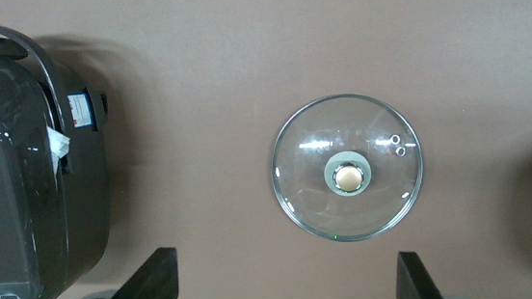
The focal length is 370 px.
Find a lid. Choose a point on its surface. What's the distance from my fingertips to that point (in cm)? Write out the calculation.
Where the fingertips would meet: pixel (287, 271), depth ≈ 16.4 cm
Lid: pixel (347, 168), depth ≈ 54.1 cm
Forward = object depth - fingertip depth = 54.1 - 16.4 = 37.7 cm
Right of the fingertips ≈ 6.2 cm
Down from the fingertips ≈ -0.8 cm
Distance = √(forward² + right² + down²) = √(37.7² + 6.2² + (-0.8)²) = 38.2 cm
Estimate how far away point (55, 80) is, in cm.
46.0
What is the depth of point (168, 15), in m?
0.58
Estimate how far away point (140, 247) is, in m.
0.63
